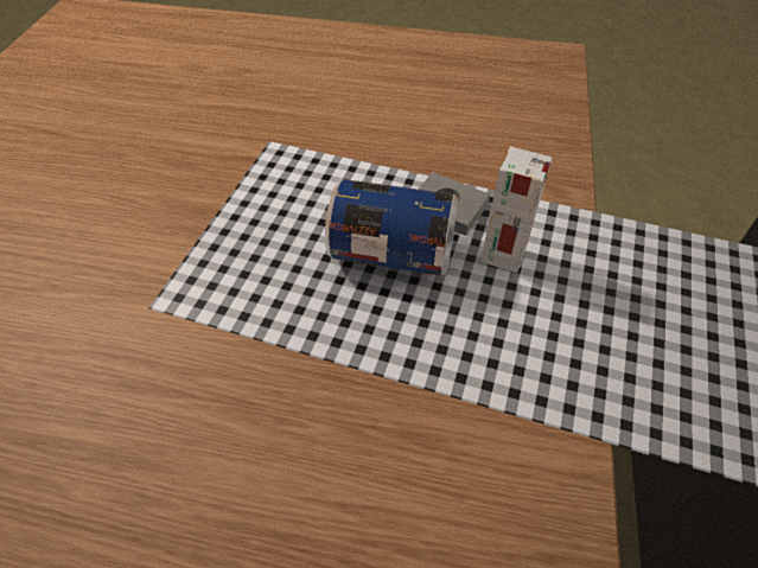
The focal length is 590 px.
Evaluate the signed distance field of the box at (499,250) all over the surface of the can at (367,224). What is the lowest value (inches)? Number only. 1.1
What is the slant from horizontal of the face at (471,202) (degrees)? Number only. 0
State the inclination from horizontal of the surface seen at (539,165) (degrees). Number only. 0
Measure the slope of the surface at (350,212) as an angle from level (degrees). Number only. 33
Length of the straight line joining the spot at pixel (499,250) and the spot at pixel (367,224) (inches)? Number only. 5.0
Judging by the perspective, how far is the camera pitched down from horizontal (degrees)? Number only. 51
